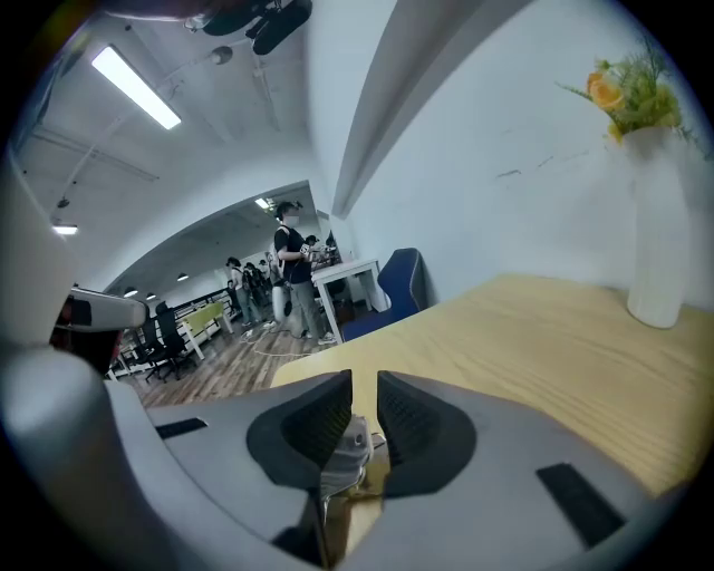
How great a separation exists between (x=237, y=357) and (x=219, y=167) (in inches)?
117.21

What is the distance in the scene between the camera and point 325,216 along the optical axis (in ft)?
8.266

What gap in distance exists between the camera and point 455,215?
0.513 m

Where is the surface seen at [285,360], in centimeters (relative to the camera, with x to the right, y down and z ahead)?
(-83.2, 84.2, 168.9)

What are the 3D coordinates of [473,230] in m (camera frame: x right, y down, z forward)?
(0.358, -0.173, 0.461)

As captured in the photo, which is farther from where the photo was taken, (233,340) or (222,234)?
(222,234)

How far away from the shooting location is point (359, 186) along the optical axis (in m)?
1.314

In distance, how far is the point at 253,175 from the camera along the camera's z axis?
2.079m

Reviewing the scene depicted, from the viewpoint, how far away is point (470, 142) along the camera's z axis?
1.099 ft

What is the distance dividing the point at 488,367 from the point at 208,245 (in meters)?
5.989

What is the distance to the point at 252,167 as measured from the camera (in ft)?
6.727

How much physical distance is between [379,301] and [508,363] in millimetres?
1610

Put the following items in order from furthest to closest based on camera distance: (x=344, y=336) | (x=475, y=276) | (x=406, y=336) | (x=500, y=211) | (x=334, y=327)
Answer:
(x=334, y=327)
(x=344, y=336)
(x=475, y=276)
(x=500, y=211)
(x=406, y=336)

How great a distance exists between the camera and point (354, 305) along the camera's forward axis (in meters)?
2.723

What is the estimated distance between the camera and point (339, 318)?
2250mm

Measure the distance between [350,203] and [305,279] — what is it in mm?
963

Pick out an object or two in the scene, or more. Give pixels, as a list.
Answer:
- clip (344, 446)

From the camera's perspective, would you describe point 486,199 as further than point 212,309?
No
